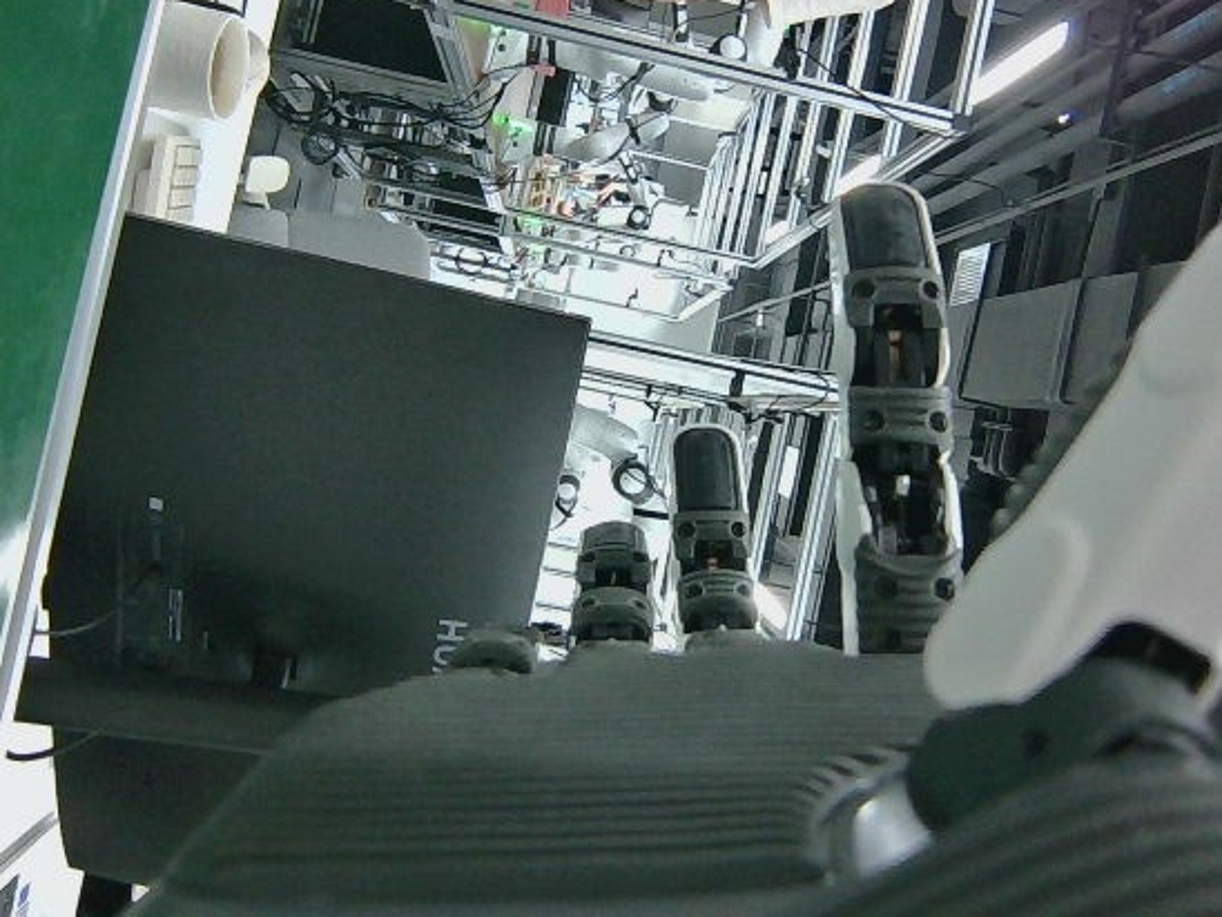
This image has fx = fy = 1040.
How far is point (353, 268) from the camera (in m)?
0.601
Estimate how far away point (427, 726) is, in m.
0.087
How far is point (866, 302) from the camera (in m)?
0.177
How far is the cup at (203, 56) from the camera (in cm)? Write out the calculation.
Physical span ~ 9.0 cm
Opposite edges: (192, 113), (215, 4)
Apparent span = sqrt((215 - 192)**2 + (113 - 4)**2) = 111 px
Distance from the camera = focal length * physical span / apparent span = 1040 * 9.0 / 111 = 84.3 cm
